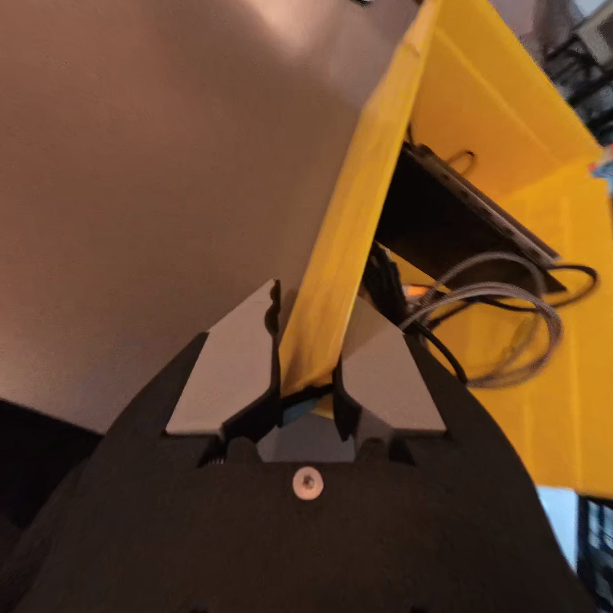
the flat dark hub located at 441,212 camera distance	176 millimetres
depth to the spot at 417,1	344 millimetres
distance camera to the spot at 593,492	158 millimetres
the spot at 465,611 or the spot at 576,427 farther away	The spot at 576,427
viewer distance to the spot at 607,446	164 millimetres
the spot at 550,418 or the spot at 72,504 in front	The spot at 72,504
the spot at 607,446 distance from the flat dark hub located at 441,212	183 millimetres
